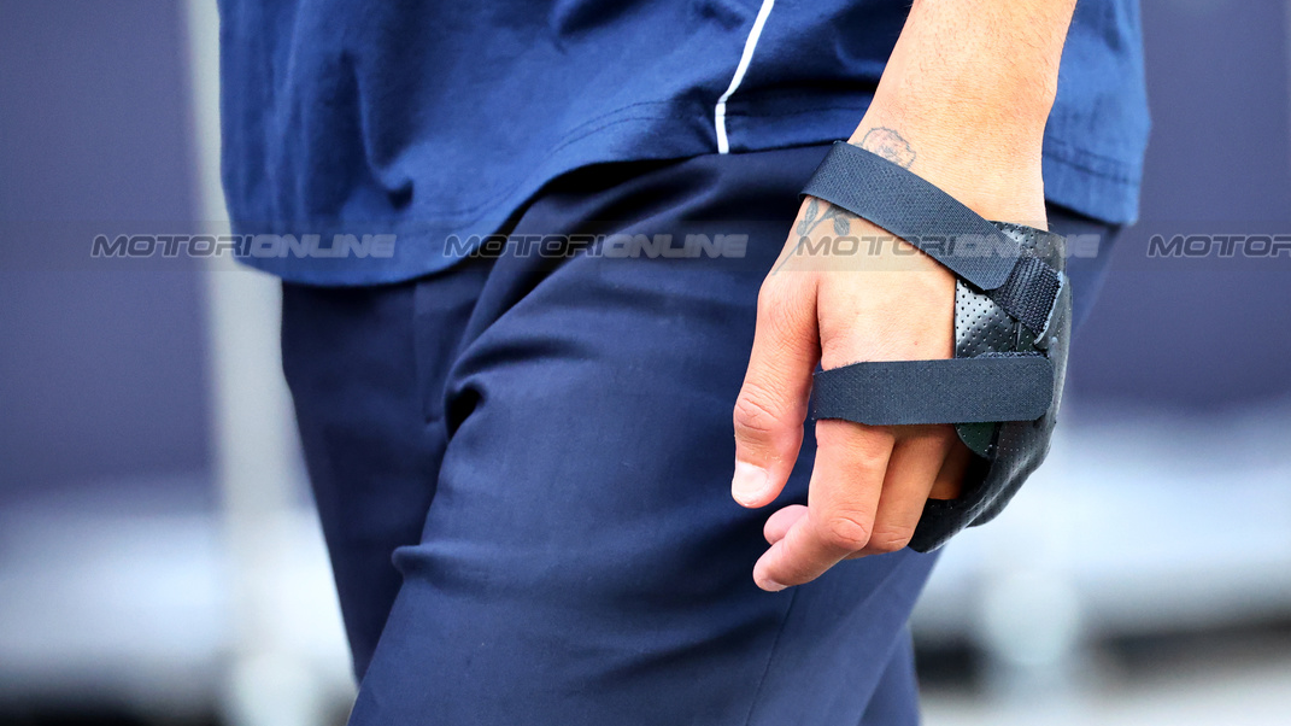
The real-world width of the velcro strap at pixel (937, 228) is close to 0.02 m.
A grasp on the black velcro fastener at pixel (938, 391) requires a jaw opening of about 0.02 m.
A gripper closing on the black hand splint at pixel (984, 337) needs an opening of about 0.09 m.
